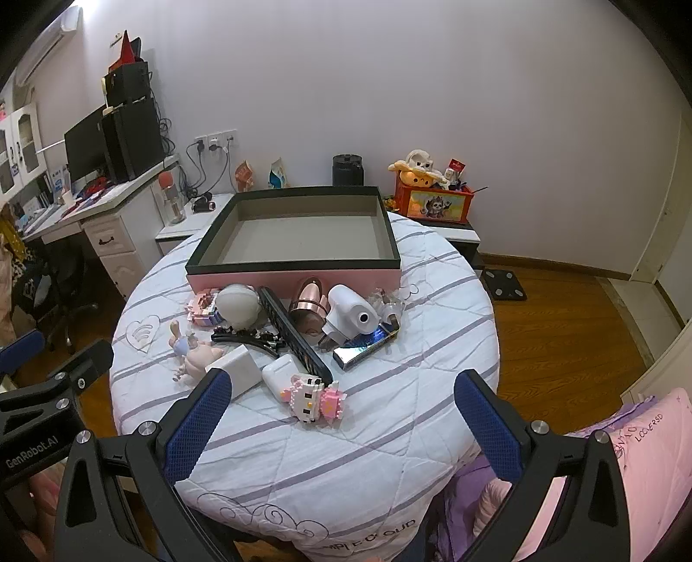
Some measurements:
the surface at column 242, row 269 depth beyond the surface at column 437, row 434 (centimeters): 10.0
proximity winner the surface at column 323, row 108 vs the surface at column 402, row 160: surface at column 323, row 108
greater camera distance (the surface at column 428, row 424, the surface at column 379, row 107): surface at column 379, row 107
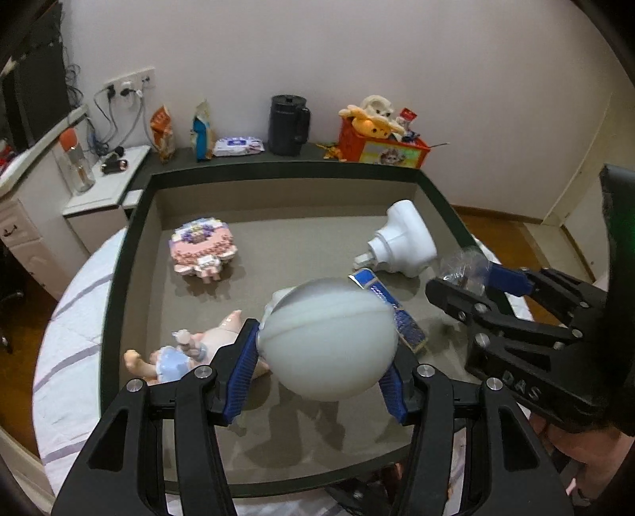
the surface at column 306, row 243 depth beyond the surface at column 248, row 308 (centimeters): 4.7
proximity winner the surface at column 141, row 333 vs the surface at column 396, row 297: surface at column 141, row 333
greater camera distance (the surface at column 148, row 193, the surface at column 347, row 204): surface at column 347, row 204
